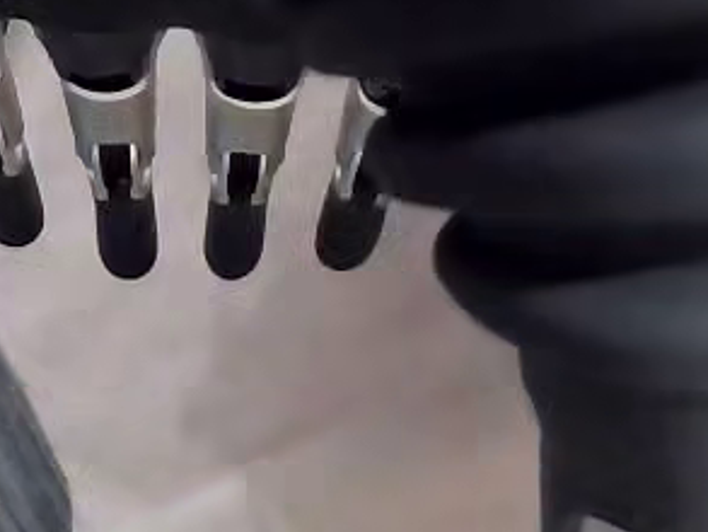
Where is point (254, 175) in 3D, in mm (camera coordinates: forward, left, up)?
(165, 22, 20)

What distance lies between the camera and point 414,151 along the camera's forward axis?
6.4cm

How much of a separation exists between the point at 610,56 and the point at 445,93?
13mm

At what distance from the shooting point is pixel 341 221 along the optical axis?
0.158 m

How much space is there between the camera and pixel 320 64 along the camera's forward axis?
7.1 centimetres

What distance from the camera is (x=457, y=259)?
0.229 feet

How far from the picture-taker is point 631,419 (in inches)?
2.53

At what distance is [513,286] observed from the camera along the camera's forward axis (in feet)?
0.212

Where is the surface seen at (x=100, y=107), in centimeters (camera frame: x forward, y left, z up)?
(13.9, 4.8, 3.0)

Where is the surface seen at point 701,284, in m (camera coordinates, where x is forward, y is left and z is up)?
(0.056, -0.024, -0.002)

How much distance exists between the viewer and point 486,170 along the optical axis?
0.059m

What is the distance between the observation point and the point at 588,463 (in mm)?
69

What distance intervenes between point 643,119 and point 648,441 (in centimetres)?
2.8

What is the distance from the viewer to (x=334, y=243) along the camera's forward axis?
16.6 cm
